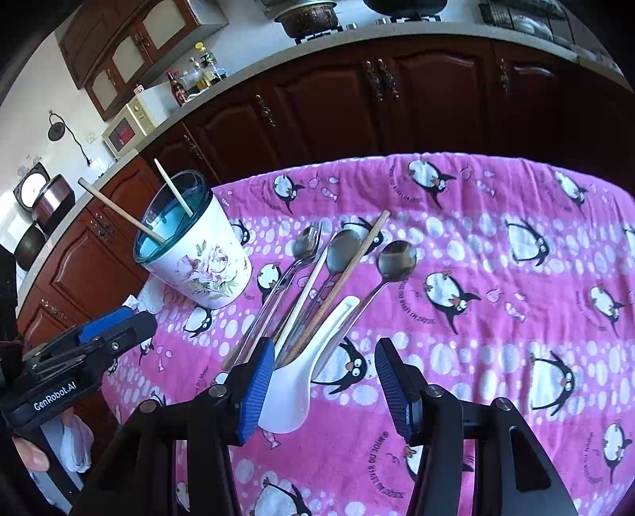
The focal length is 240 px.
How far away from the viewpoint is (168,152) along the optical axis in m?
0.897

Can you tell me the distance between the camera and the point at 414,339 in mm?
186

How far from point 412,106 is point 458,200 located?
2.075ft

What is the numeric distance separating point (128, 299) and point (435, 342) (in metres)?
0.446

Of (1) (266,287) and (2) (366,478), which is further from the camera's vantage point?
(1) (266,287)

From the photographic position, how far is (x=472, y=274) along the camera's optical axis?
199mm

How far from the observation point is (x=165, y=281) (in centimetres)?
23.4

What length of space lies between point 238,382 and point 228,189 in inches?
14.98

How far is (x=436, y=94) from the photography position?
1.777ft

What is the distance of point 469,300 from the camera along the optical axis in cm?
18.6

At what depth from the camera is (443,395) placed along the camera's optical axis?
0.071m

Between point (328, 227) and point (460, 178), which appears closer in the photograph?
point (460, 178)

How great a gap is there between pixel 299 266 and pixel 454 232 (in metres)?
0.178

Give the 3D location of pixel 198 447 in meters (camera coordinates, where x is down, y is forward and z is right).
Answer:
(0.046, 0.050, -0.034)

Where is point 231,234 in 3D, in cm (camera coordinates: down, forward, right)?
(-5.6, 27.1, -10.4)

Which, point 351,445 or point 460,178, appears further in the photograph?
point 460,178

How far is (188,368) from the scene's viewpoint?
0.244m

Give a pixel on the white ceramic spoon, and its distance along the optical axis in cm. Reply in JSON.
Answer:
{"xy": [302, 381], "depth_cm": 19.6}
